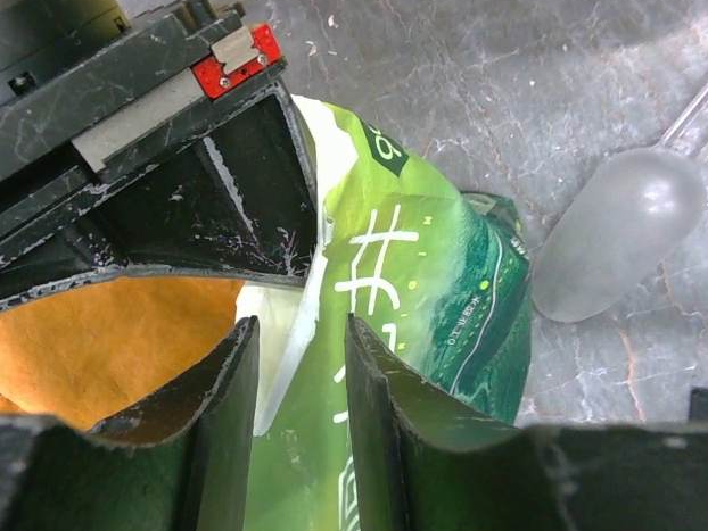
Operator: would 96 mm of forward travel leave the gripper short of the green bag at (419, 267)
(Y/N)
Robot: N.
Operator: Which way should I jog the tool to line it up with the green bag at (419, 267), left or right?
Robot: right
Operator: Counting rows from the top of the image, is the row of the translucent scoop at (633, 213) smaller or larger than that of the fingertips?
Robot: Smaller.
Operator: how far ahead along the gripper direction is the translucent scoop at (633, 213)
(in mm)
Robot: 111
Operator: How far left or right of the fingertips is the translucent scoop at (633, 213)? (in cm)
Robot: right by 18.0
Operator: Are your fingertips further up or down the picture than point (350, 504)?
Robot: Up.
